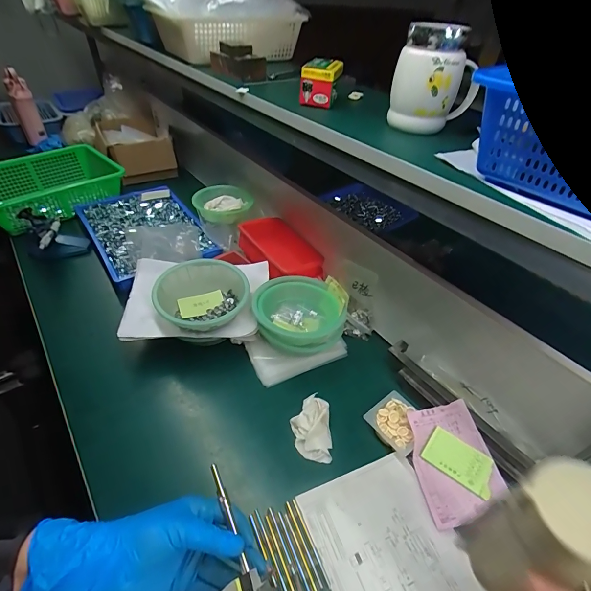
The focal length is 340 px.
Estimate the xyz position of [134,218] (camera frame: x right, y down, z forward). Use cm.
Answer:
(-48.8, -23.2, 103.9)

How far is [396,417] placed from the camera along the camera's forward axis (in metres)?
0.627

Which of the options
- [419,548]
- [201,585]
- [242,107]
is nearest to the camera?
[201,585]

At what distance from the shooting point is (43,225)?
899mm

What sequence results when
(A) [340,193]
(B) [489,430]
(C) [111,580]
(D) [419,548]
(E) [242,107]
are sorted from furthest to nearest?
(A) [340,193] → (E) [242,107] → (B) [489,430] → (D) [419,548] → (C) [111,580]

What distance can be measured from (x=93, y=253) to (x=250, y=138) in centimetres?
65.3

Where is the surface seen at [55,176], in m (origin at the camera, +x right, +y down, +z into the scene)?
(-0.820, -0.407, 1.172)

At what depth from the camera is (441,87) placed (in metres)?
0.446

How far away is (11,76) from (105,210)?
71.0 centimetres

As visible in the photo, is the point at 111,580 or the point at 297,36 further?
the point at 297,36

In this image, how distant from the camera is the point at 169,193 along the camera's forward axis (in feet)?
3.650

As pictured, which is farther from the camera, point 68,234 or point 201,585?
point 68,234

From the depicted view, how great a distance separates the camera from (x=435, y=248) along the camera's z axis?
94.9 cm

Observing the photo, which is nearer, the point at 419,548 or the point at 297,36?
the point at 419,548

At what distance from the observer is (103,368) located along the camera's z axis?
718 mm

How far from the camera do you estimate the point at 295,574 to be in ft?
1.535

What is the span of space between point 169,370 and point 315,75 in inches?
23.81

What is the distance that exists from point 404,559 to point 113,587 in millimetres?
405

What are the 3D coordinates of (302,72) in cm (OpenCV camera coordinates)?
(1.1, -34.8, 53.5)

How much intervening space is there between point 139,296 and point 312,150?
1.499 feet

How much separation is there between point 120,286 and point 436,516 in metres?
0.793

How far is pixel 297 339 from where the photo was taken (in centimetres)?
64.4

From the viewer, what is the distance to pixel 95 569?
10.22 inches
